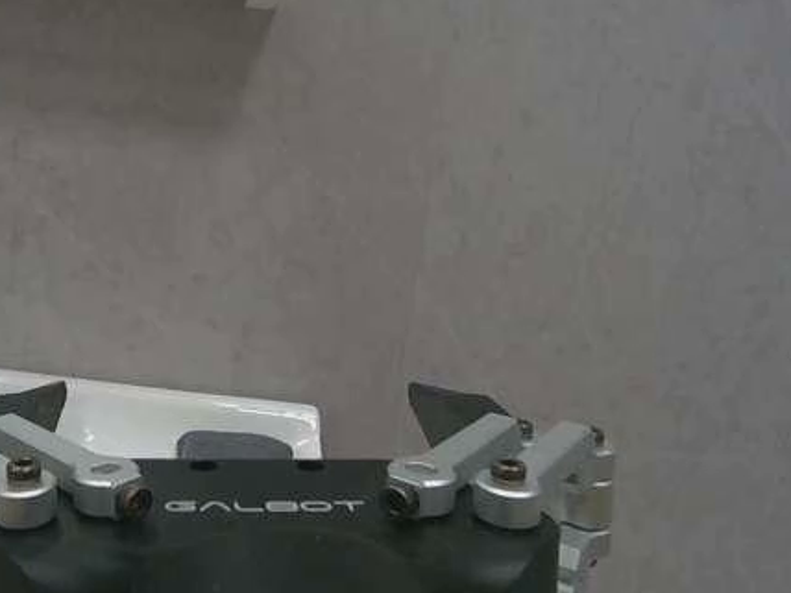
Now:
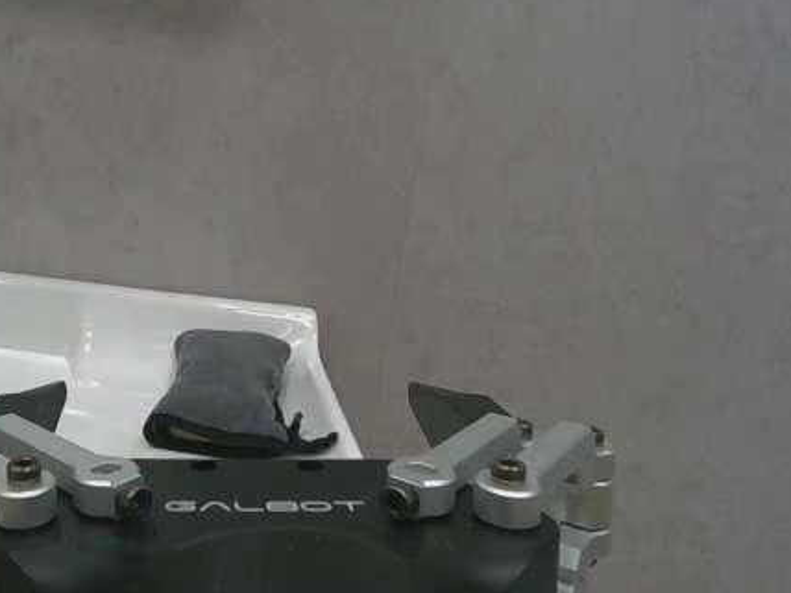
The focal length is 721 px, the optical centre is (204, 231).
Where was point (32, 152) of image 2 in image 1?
[35, 252]
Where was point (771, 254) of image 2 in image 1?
[775, 348]
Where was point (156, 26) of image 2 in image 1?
[157, 130]
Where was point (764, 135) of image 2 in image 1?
[762, 231]
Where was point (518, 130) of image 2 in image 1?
[517, 227]
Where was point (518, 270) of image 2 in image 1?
[520, 365]
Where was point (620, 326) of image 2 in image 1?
[624, 420]
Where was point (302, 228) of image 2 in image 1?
[303, 324]
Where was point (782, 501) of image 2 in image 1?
out of view
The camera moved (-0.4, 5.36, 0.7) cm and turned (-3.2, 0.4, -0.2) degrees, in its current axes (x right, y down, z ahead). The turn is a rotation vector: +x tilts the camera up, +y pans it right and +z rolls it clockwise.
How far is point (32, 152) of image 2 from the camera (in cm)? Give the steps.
In image 1: (35, 252)
Lens distortion: small
Without the rotation = (35, 252) rotated by (3.2, -0.4, 0.2) degrees = (30, 211)
Parallax in y = 211 - 152 = 59 px
Pixels from centre = 211 - 231 = -20 px
Depth = (focal length × move down - pixels from centre × move ahead) / parallax = (721 × 5.36 - (-20) × 0.7) / 59 = (3864.56 - (-14)) / 59 = 3878.56 / 59 = 65.7 cm
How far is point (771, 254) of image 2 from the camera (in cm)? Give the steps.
In image 1: (775, 348)
Lens distortion: too large to triangulate
Depth ≈ 67.9 cm
